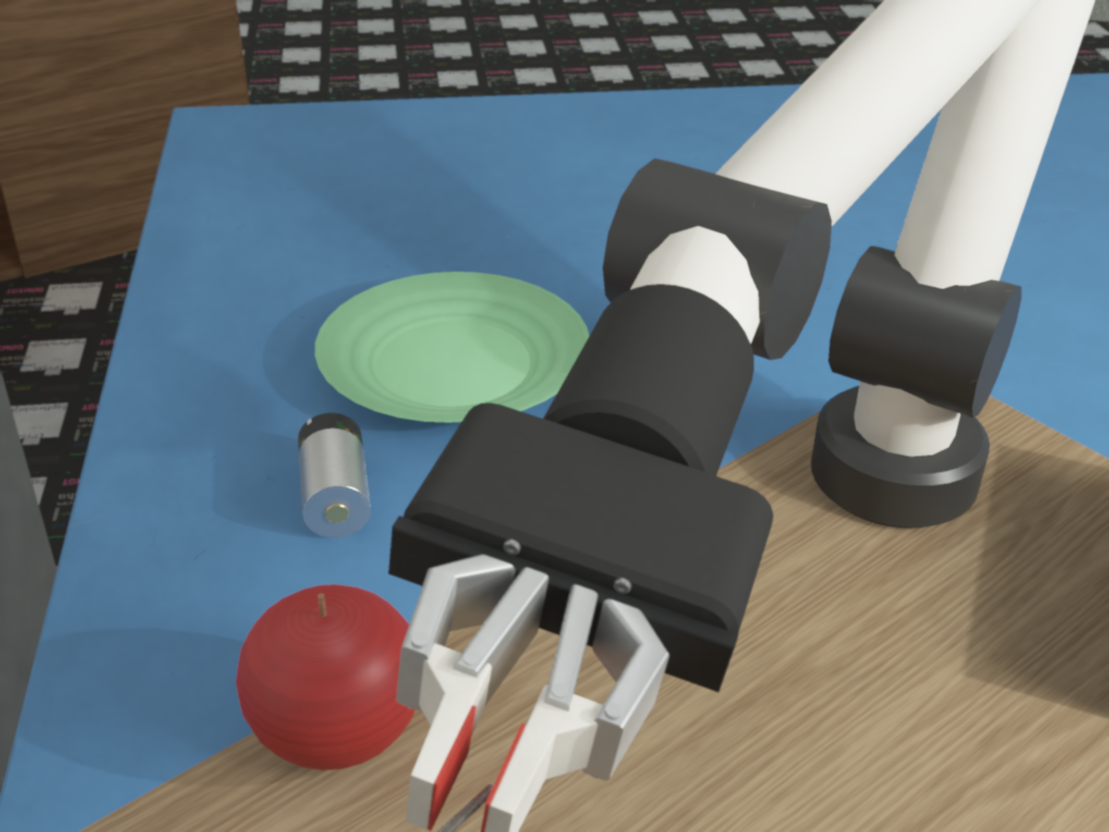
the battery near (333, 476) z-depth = 0.640 metres.
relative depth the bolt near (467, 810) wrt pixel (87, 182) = -1.876 metres.
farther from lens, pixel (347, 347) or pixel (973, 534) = Pixel (347, 347).
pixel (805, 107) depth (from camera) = 0.542 metres.
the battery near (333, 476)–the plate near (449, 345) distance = 0.170 metres.
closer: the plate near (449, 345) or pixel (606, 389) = Pixel (606, 389).
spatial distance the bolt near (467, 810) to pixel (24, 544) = 1.033 metres.
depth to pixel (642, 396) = 0.419 metres.
